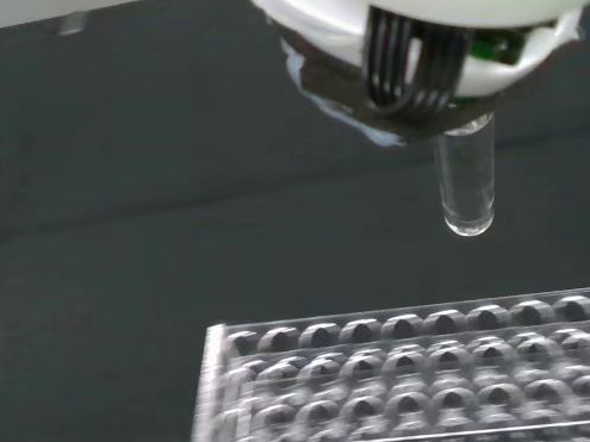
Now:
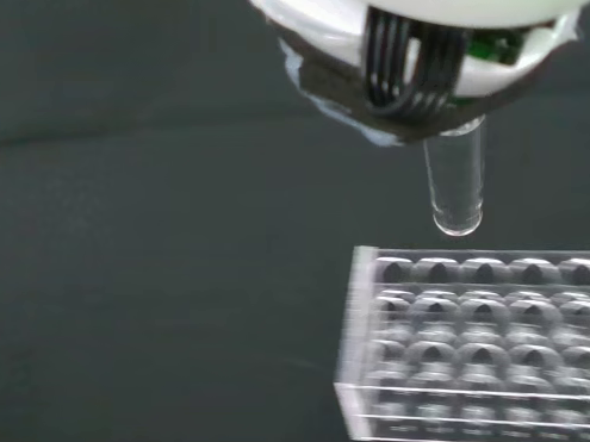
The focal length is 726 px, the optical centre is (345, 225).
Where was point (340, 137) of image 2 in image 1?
[210, 223]
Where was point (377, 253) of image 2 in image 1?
[228, 330]
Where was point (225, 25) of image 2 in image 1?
[103, 130]
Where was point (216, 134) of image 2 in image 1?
[95, 232]
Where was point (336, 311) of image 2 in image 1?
hidden
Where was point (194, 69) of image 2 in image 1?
[74, 173]
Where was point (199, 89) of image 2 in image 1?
[79, 192]
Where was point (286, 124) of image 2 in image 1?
[161, 216]
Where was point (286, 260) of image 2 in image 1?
[162, 343]
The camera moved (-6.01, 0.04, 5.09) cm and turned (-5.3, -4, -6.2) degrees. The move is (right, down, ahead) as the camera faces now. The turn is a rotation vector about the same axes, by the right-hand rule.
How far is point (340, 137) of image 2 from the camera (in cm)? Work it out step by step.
Same point in image 1: (210, 223)
Lens distortion: small
Corrected for the turn = (210, 223) rotated by (5.3, 4, 6.2) degrees = (266, 144)
Disparity in x = 266 − 340 = -74 px
Pixels from centre = 266 − 345 = -79 px
Depth = (focal length × move right − pixels from centre × move ahead) / disparity = (726 × (-6.01) − (-79) × 5.09) / (-74) = (-4363.26 − (-402.11)) / (-74) = -3961.15 / (-74) = 53.5 cm
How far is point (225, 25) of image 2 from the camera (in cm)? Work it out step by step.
Same point in image 1: (103, 130)
Lens distortion: small
Corrected for the turn = (103, 130) rotated by (5.3, 4, 6.2) degrees = (169, 40)
Disparity in x = 169 − 225 = -56 px
Pixels from centre = 169 − 345 = -176 px
Depth = (focal length × move right − pixels from centre × move ahead) / disparity = (726 × (-6.01) − (-176) × 5.09) / (-56) = (-4363.26 − (-895.84)) / (-56) = -3467.42 / (-56) = 61.9 cm
